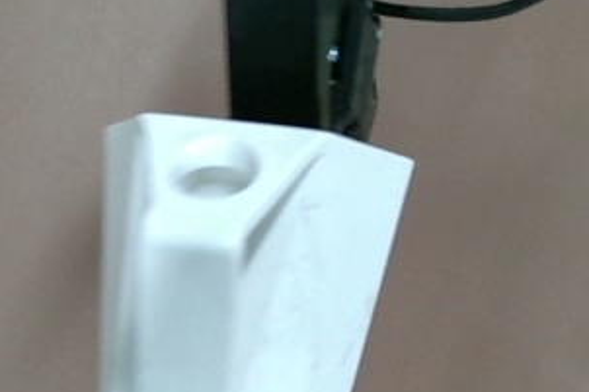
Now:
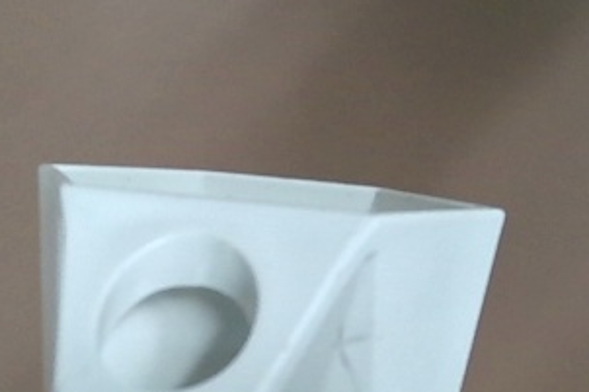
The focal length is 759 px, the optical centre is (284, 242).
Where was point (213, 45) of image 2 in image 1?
[94, 175]
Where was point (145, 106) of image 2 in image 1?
[52, 240]
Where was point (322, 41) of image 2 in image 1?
hidden
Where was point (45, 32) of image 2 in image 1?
out of view
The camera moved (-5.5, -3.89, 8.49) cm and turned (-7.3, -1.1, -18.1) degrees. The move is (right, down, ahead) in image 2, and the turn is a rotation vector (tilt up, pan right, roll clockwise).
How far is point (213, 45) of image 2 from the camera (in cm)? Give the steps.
In image 1: (94, 175)
Lens distortion: small
Without the rotation = (94, 175) rotated by (7.3, 1.1, 18.1) degrees = (151, 23)
Parallax in x = 151 - 213 = -62 px
Pixels from centre = 151 - 284 = -133 px
Depth = (focal length · move right - pixels from centre · move ahead) / parallax = (759 · (-5.5) - (-133) · 8.49) / (-62) = (-4174.5 - (-1129.17)) / (-62) = -3045.33 / (-62) = 49.1 cm
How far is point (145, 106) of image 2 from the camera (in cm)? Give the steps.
In image 1: (52, 240)
Lens distortion: small
Without the rotation = (52, 240) rotated by (7.3, 1.1, 18.1) degrees = (92, 74)
Parallax in x = 92 - 145 = -53 px
Pixels from centre = 92 - 284 = -192 px
Depth = (focal length · move right - pixels from centre · move ahead) / parallax = (759 · (-5.5) - (-192) · 8.49) / (-53) = (-4174.5 - (-1630.08)) / (-53) = -2544.42 / (-53) = 48.0 cm
